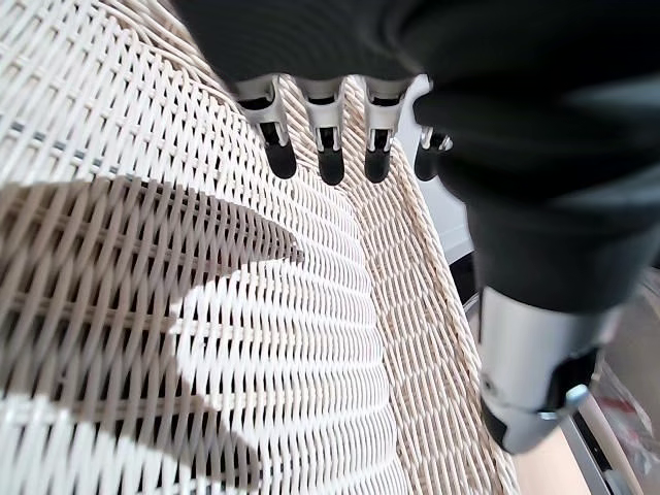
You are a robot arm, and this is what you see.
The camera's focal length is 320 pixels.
point <166, 267> camera distance:
11.6 cm
point <55, 306> camera distance:
8.4 cm
point <285, 340> camera distance:
14.9 cm
point <341, 220> camera distance:
24.7 cm
point <538, 334> camera distance:
6.6 cm
point <319, 359> camera distance:
16.4 cm
range to point <274, 356>:
14.1 cm
point <341, 220> ↔ point <55, 306> distance:
18.6 cm
